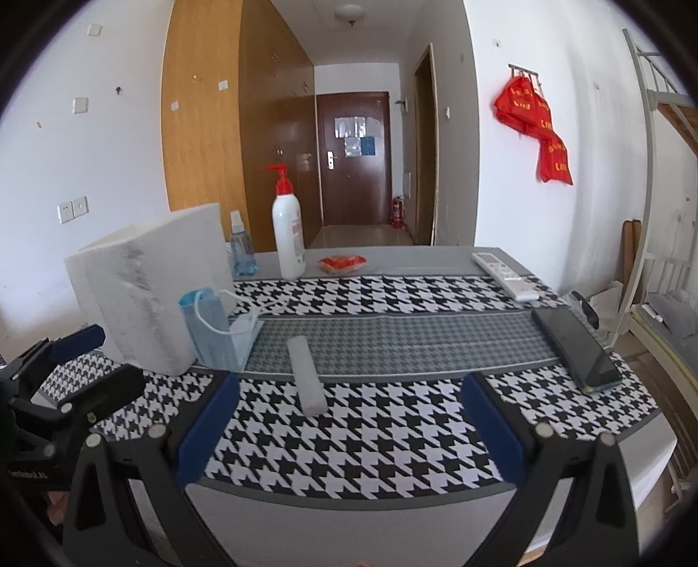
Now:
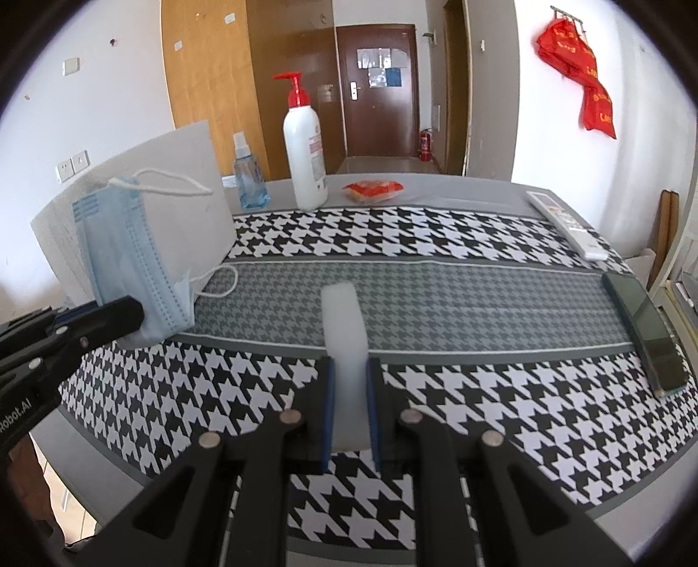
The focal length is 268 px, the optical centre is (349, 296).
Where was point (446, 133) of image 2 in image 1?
[416, 200]
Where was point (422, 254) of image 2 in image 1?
[377, 312]
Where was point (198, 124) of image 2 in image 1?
[207, 207]
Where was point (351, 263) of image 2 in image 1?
[324, 320]
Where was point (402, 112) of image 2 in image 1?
[375, 181]
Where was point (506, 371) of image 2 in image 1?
[436, 384]
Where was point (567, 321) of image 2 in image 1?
[493, 348]
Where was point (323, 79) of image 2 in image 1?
[303, 148]
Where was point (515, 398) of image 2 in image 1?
[443, 401]
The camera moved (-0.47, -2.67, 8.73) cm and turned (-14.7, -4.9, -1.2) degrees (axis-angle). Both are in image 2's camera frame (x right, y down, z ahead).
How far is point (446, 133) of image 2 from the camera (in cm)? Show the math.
Same point in image 1: (416, 200)
Lens distortion: too large to triangulate
Estimated depth ≈ 222.6 cm
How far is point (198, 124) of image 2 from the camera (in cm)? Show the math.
Same point in image 1: (207, 207)
Lens distortion: too large to triangulate
Estimated depth ≈ 19.7 cm
